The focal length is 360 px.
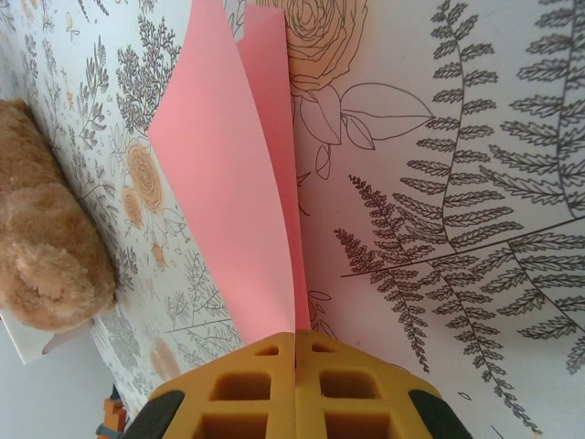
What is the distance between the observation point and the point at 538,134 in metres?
0.067

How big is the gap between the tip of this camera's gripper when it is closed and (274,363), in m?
0.021

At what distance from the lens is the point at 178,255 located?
210mm

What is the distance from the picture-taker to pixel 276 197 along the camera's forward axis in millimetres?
120

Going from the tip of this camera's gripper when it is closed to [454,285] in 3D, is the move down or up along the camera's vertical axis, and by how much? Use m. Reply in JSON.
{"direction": "up", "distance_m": 0.017}

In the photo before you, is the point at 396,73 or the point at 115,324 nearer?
the point at 396,73

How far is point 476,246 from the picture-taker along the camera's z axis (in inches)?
3.26

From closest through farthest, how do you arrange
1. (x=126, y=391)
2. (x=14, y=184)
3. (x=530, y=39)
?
1. (x=530, y=39)
2. (x=14, y=184)
3. (x=126, y=391)

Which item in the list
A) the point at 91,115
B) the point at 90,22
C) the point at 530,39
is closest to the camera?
the point at 530,39

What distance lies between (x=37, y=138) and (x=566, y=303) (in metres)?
0.407

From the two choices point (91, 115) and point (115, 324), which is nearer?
point (91, 115)

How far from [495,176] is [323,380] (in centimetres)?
5.5

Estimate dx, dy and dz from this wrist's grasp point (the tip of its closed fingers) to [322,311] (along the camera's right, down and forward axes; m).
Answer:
(0.010, 0.000, 0.038)

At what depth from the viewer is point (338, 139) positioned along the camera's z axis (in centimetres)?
10.1

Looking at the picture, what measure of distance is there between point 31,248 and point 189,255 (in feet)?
0.462

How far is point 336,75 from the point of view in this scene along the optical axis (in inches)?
3.72

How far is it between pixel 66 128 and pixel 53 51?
2.40 inches

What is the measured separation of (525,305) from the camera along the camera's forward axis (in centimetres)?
7.9

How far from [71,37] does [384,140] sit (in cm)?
22.2

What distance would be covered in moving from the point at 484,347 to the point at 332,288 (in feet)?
0.161

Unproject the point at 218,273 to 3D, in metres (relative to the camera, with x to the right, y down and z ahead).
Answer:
(-0.037, 0.027, 0.178)

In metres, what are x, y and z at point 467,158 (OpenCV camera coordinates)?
(0.038, -0.013, 0.078)

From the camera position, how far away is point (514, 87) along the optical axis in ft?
0.222

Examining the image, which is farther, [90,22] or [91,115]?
[91,115]

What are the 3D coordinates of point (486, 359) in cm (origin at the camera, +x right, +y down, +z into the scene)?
(4.9, 3.6, 9.0)

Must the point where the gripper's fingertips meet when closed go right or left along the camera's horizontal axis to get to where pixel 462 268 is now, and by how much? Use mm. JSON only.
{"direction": "right", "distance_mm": 40}

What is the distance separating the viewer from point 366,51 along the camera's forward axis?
0.086m
